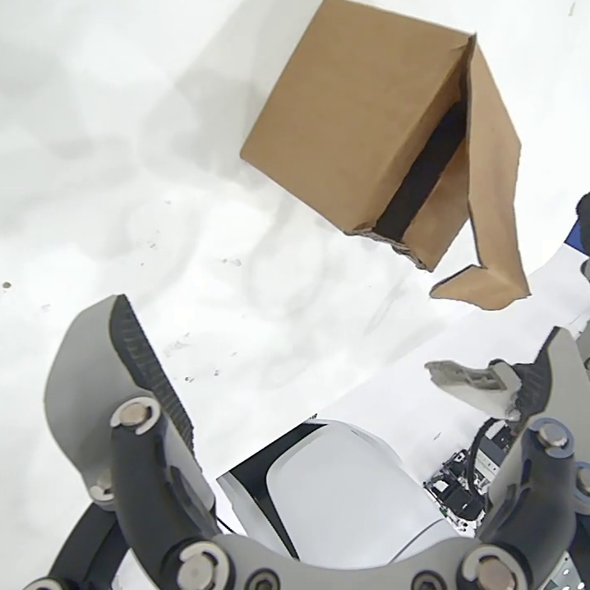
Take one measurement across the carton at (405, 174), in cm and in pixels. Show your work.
True size ≈ 8.1 cm
Edge pixels: (361, 236), (486, 61)
Size in pixels = sqrt((486 - 361)^2 + (236 - 61)^2) = 215 px
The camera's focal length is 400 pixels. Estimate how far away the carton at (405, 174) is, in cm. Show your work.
Distance = focal length * true size / size in pixels = 400 * 8.1 / 215 = 15.1 cm
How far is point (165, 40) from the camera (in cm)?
14.1
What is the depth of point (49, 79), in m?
0.13
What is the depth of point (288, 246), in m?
0.25
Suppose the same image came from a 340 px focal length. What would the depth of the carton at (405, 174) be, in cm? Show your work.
Distance = focal length * true size / size in pixels = 340 * 8.1 / 215 = 12.8 cm
